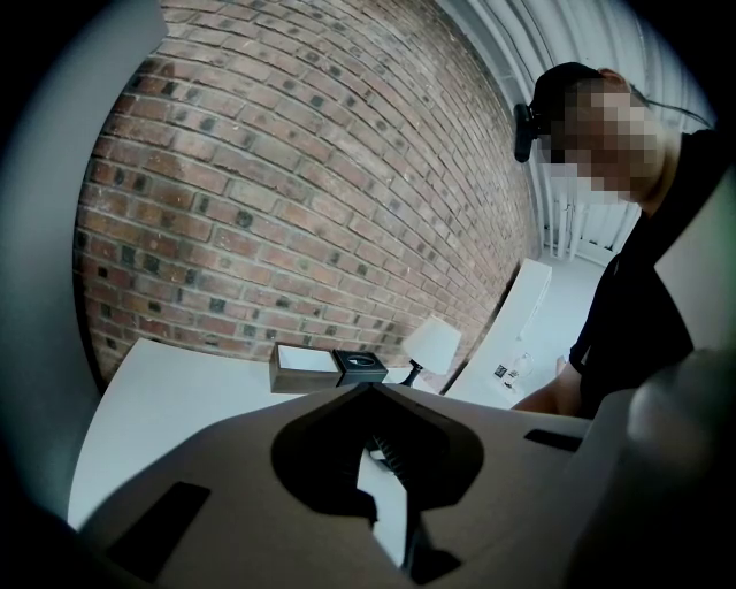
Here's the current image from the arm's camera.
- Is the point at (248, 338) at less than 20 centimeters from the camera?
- No
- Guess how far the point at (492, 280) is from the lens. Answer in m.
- 1.165 meters or so.
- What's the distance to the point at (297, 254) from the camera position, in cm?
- 44.4 centimeters from the camera.
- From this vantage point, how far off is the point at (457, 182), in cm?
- It's 61.8 centimeters away.
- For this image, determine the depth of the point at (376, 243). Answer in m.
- 0.553 meters or so.
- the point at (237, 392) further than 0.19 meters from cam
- Yes
